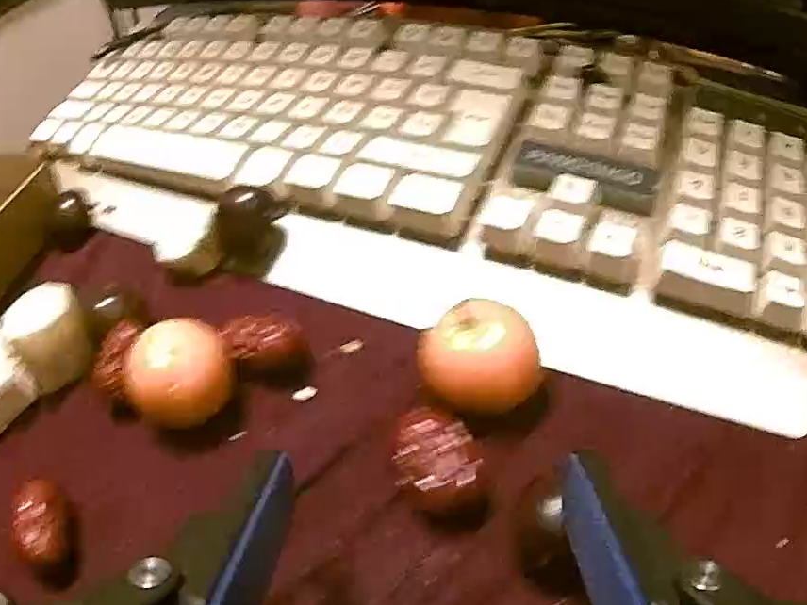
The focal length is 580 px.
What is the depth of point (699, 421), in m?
0.16
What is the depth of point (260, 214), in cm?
21.2
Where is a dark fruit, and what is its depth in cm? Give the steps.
Location: (266, 344)
Opposite edges: (262, 314), (269, 374)
Apparent span = sqrt((269 - 262)**2 + (374 - 314)**2) = 60 px
Physical span ~ 2.0 cm
Depth = focal length * physical span / apparent span = 580 * 2.0 / 60 = 19.3 cm
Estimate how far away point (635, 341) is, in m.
0.18
